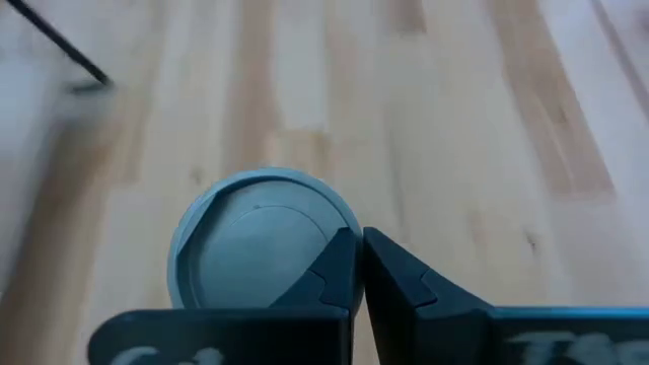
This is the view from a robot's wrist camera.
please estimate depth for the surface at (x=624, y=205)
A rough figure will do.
7in
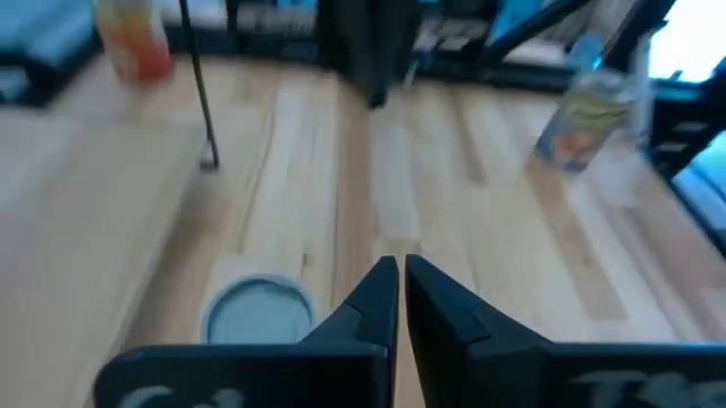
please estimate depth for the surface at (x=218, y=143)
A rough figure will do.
15in
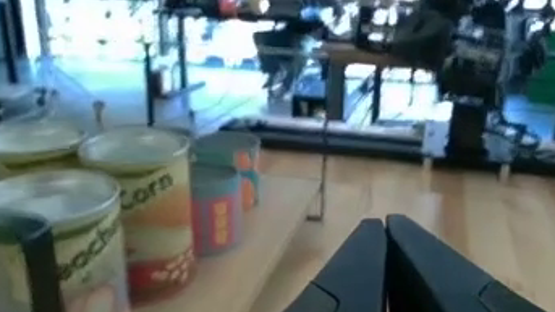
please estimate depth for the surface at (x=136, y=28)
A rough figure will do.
155in
